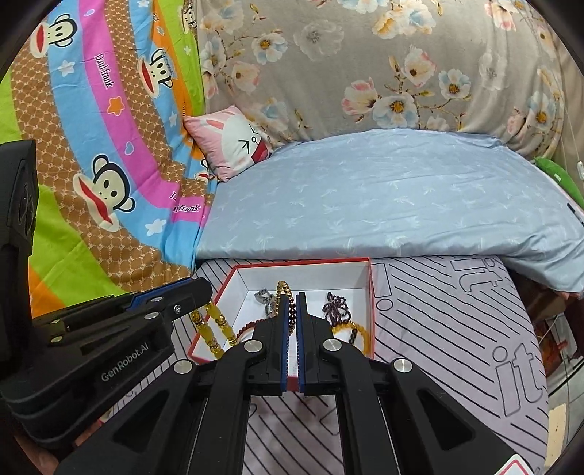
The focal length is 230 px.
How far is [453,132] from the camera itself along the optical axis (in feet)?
2.57

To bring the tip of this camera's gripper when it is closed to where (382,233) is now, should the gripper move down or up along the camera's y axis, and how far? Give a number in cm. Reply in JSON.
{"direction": "up", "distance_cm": 5.9}

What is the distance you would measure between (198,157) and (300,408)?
932 mm

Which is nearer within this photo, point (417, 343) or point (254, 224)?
point (417, 343)

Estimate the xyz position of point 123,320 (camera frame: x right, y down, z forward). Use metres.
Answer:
(-0.071, 0.031, 0.071)

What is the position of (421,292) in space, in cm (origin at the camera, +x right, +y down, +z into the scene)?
(20.1, 7.3, 30.9)

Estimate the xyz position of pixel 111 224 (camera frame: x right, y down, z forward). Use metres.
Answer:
(-0.434, -0.050, 0.410)

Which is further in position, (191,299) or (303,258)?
(303,258)

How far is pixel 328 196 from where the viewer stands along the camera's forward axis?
22.34 inches

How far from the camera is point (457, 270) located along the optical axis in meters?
0.32

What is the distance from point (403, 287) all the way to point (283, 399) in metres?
0.24

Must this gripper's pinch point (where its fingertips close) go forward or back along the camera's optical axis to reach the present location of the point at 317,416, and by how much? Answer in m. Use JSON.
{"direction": "forward", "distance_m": 0.081}

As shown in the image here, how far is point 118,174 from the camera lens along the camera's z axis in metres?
0.46

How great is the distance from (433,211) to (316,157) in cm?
58.1

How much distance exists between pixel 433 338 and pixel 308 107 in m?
1.05

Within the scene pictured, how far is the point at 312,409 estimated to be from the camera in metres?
0.22

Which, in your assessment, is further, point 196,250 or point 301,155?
point 301,155

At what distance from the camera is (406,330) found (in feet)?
0.88

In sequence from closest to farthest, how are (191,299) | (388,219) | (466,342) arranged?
(191,299) → (466,342) → (388,219)

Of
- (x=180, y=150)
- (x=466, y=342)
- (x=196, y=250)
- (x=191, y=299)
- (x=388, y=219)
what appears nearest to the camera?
(x=191, y=299)

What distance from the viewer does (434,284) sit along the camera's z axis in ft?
1.02

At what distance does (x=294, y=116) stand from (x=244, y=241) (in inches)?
31.55

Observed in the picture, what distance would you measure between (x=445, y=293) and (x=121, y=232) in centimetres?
68.0

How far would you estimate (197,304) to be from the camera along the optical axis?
0.441 ft

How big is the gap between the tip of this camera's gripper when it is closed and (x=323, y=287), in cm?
24.8

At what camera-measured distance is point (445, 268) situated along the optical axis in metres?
0.33

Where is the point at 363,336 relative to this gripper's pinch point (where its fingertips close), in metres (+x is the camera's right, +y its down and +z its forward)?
(0.095, 0.086, 0.152)
